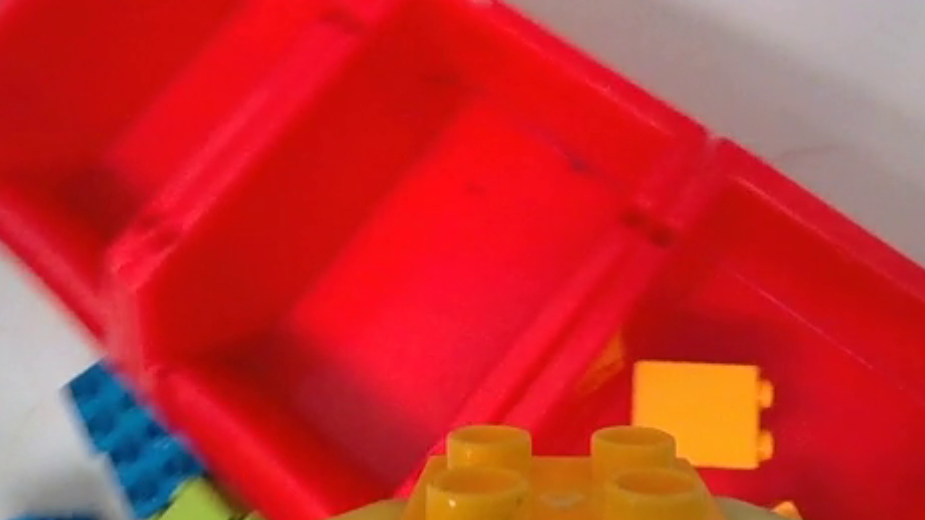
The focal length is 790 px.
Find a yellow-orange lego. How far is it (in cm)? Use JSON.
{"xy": [707, 406], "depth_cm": 24.5}
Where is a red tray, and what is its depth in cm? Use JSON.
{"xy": [346, 209], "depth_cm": 30.1}
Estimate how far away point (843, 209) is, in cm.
29.3
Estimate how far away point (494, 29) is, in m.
0.246
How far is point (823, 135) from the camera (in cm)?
30.2
